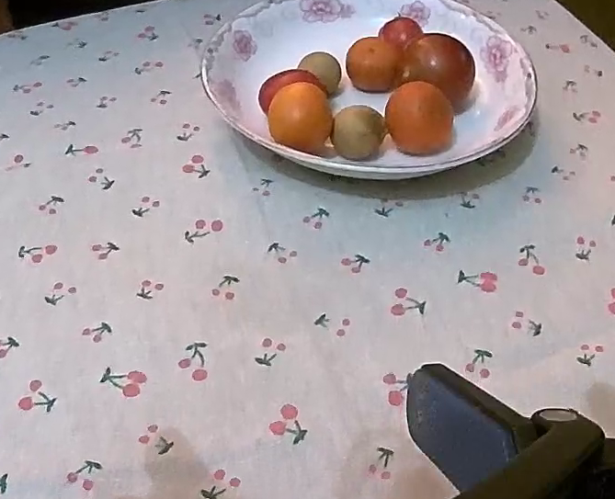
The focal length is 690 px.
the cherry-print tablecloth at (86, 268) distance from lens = 29.1 cm
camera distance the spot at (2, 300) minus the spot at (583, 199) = -4.5 cm
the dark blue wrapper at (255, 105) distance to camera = no dark blue wrapper visible
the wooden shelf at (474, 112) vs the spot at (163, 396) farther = not in this picture
